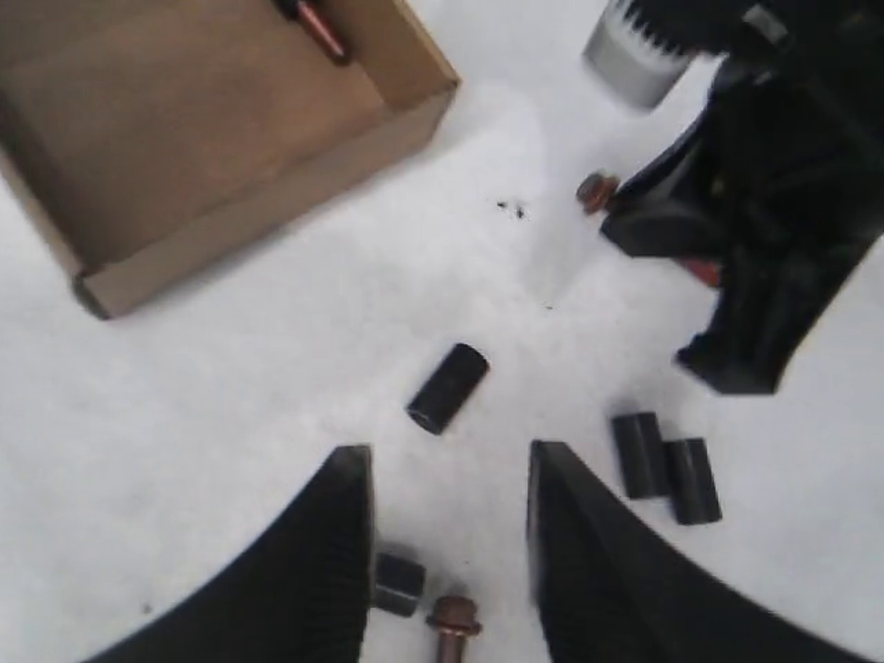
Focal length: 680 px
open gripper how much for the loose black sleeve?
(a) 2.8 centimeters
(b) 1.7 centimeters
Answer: (b) 1.7 centimeters
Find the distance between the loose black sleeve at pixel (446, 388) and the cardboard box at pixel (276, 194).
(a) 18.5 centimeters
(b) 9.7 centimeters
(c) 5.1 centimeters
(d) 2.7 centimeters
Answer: (b) 9.7 centimeters
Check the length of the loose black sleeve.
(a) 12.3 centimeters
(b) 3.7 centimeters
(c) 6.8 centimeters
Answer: (b) 3.7 centimeters
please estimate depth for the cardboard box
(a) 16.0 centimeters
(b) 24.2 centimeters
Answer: (b) 24.2 centimeters
